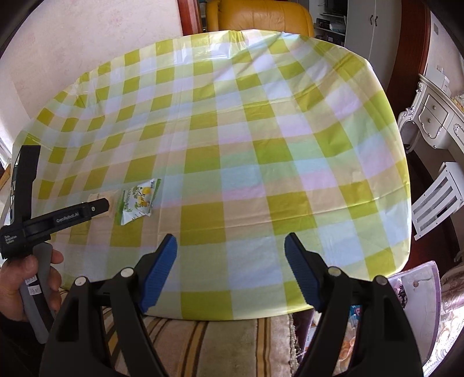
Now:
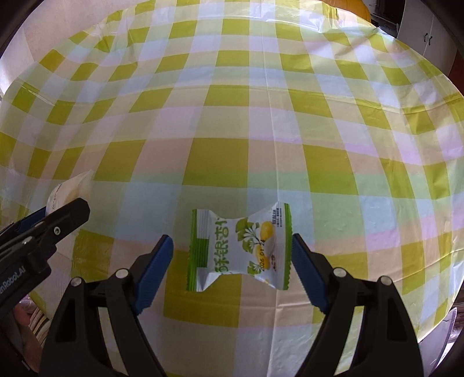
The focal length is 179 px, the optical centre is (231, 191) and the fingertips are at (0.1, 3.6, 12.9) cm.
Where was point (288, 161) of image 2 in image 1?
[175, 160]
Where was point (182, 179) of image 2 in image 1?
[124, 181]
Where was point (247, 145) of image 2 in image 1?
[155, 157]
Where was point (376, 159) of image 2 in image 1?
[249, 142]
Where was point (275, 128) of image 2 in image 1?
[173, 144]
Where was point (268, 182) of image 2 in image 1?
[161, 173]
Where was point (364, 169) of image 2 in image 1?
[233, 151]
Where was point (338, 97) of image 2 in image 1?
[228, 109]
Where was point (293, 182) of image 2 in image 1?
[175, 170]
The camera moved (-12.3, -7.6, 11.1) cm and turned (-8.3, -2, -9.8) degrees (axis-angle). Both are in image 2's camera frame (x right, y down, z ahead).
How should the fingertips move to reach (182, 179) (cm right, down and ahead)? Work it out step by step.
Same point in image 1: (124, 181)
Lens distortion: too large to triangulate
Depth ≈ 15.5 cm
Right of the camera = (x − centre x) × depth / focal length = (182 − 231) × 15.5 / 179 = -4.2 cm
Down from the camera = (y − centre y) × depth / focal length = (179 − 191) × 15.5 / 179 = -1.0 cm
Offset = (right, down, depth) − fingertips = (-4.2, -1.0, 15.5) − (0.1, 3.6, 12.9) = (-4.3, -4.6, 2.6) cm
Would the fingertips close on that exact spot? no
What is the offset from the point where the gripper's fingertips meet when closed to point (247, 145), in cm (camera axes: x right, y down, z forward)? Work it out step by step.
Same point in image 1: (155, 157)
Lens distortion: too large to triangulate
Depth ≈ 17.1 cm
Right of the camera = (x − centre x) × depth / focal length = (247 − 231) × 17.1 / 179 = 1.5 cm
Down from the camera = (y − centre y) × depth / focal length = (145 − 191) × 17.1 / 179 = -4.4 cm
Offset = (right, down, depth) − fingertips = (1.5, -4.4, 17.1) − (0.1, 3.6, 12.9) = (1.4, -8.0, 4.2) cm
Would the fingertips close on that exact spot? no
